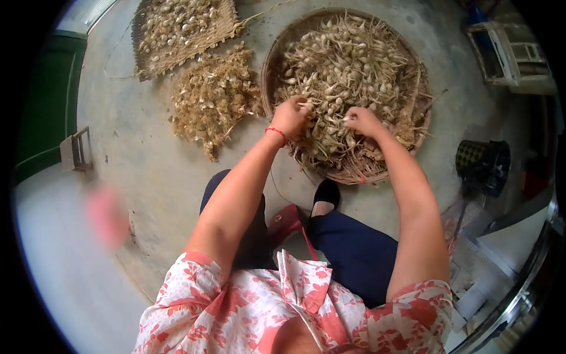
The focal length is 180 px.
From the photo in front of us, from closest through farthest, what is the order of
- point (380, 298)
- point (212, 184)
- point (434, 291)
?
point (434, 291) → point (380, 298) → point (212, 184)

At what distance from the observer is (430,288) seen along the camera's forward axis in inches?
5.37

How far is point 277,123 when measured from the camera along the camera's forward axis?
352mm

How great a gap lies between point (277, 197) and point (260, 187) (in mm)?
285

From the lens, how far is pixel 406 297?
15.1cm

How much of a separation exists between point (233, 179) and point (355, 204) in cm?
49.3

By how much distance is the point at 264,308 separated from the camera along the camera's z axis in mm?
176

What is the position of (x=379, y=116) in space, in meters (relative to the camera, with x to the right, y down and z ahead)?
(0.291, -0.196, 0.532)

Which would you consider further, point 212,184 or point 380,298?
point 212,184

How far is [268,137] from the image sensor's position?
1.097 ft

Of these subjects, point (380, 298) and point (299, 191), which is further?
point (299, 191)

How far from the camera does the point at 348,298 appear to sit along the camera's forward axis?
8.18 inches

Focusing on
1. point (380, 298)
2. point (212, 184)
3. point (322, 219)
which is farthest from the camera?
point (322, 219)

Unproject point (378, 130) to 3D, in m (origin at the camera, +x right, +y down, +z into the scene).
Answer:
(0.204, -0.106, 0.384)

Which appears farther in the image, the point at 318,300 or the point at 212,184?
the point at 212,184

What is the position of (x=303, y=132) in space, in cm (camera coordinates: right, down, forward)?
(3.0, -11.2, 46.6)

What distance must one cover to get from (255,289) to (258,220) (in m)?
0.230

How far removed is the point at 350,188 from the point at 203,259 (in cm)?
53.5

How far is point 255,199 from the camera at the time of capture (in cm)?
31.8

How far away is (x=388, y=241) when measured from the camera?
27.5cm

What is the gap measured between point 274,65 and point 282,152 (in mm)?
287

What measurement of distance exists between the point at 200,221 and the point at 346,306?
256 mm

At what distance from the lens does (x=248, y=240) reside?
423mm
